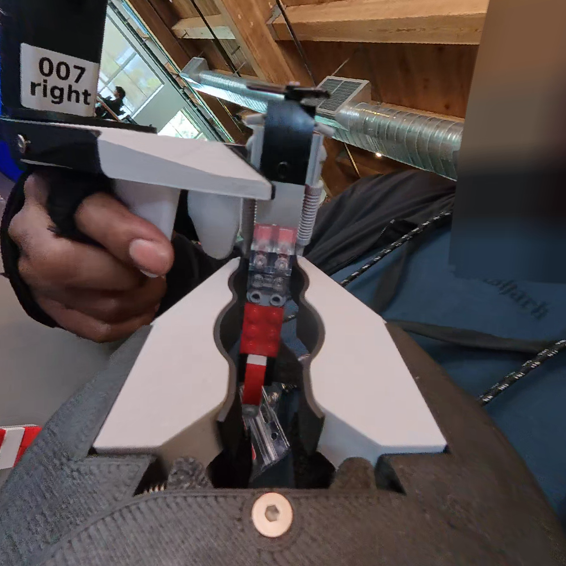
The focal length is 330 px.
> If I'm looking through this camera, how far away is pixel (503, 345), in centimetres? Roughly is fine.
Somewhere near 25cm.
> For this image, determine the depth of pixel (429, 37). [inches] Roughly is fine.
Approximately 110in.
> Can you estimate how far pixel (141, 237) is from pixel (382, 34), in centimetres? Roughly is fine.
About 385cm apart.
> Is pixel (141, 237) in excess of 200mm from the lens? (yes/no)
no
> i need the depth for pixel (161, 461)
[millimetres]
Around 61mm.
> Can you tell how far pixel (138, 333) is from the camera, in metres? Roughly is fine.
Somewhere near 0.09m.
